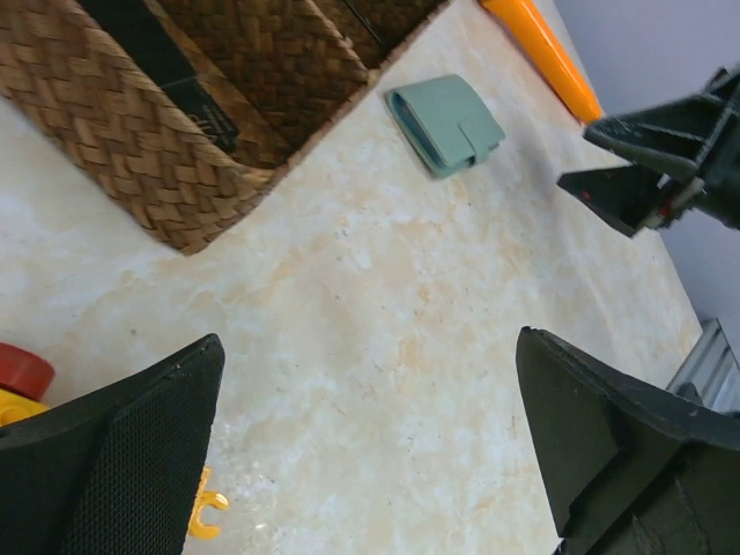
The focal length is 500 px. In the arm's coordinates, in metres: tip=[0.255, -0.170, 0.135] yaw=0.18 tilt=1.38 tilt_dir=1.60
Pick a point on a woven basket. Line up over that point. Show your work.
Woven basket: pixel (288, 57)
Spot straight below the gripper: (219, 408)
Offset right in the picture ≈ -0.009 m, ignoring height (the point only appears right of the landing spot because of the viewpoint)
Offset up in the picture ≈ 0.179 m
Picture right, in the arm's axes = (cos(yaw), sin(yaw)) = (cos(0.18), sin(0.18)) = (0.984, 0.179)
Picture up, in the arm's axes = (-sin(yaw), cos(yaw)) = (-0.179, 0.984)
Move = offset right × picture right + offset up × picture up = -0.009 × (0.984, 0.179) + 0.179 × (-0.179, 0.984) = (-0.041, 0.175) m
Goal = tip + move = (0.255, -0.170) + (-0.041, 0.175) = (0.214, 0.005) m
Distance to move = √((-0.041)² + 0.175²) = 0.180 m
Lined up before the move (within 0.02 m)? 0.180 ≥ 0.02, so no
